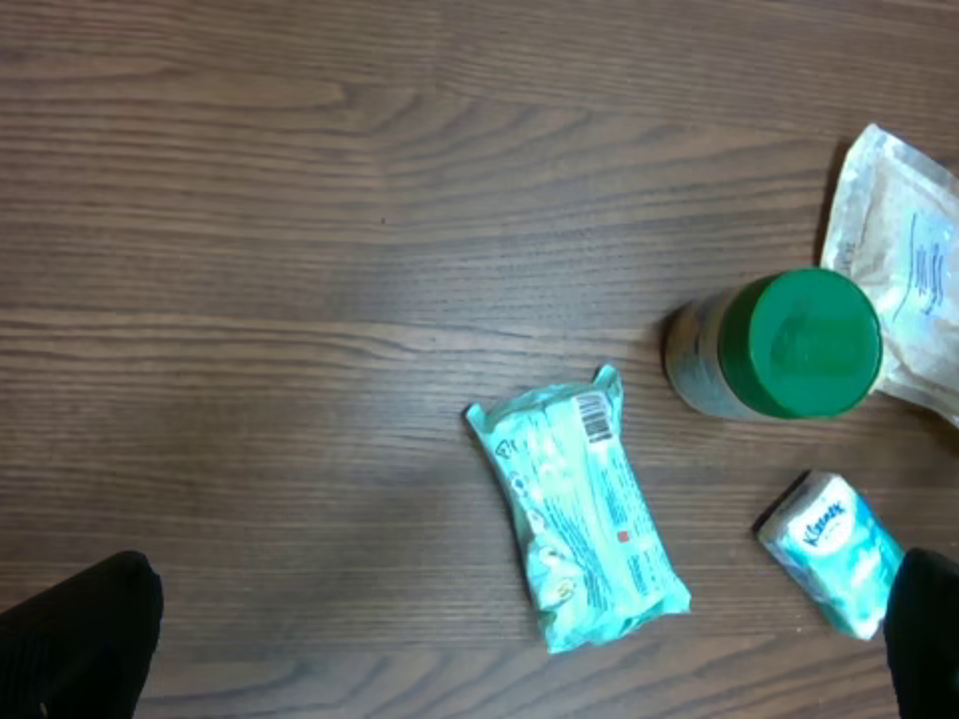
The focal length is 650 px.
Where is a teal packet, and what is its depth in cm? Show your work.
Pixel: (604, 580)
Opposite edges: (540, 390), (620, 636)
Apparent size = sqrt((620 - 540)^2 + (636 - 390)^2) = 259 px
Real size: about 12.5 cm
Depth = focal length * real size / apparent size = 650 * 12.5 / 259 = 31.4 cm
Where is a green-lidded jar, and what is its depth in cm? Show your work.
Pixel: (772, 348)
Opposite edges: (666, 343), (882, 343)
Apparent size = 882 - 666 = 216 px
Real size: about 9.7 cm
Depth = focal length * real size / apparent size = 650 * 9.7 / 216 = 29.2 cm
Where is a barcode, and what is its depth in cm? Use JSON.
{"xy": [590, 402], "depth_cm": 32.1}
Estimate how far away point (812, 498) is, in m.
0.341
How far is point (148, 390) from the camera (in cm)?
30.3
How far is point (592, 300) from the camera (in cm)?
34.8
